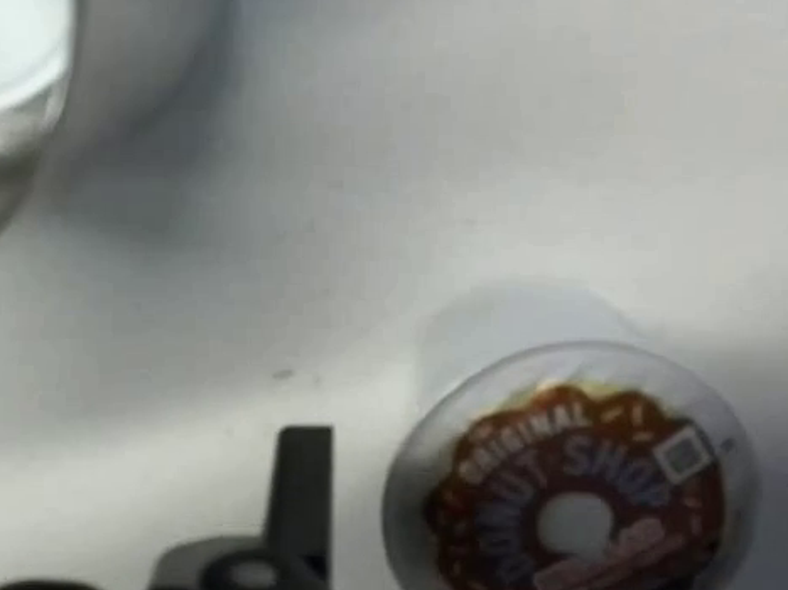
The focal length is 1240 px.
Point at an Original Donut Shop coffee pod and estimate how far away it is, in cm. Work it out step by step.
Position in the image: (574, 471)
Opposite edges: (409, 438), (748, 535)
Size in pixels = sqrt((748 - 409)**2 + (535 - 438)**2) = 353 px
Real size ~ 4.6 cm
Depth = focal length * real size / size in pixels = 1240 * 4.6 / 353 = 16.2 cm
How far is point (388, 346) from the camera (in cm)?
20.1
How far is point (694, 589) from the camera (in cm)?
16.3
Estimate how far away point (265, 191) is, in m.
0.191
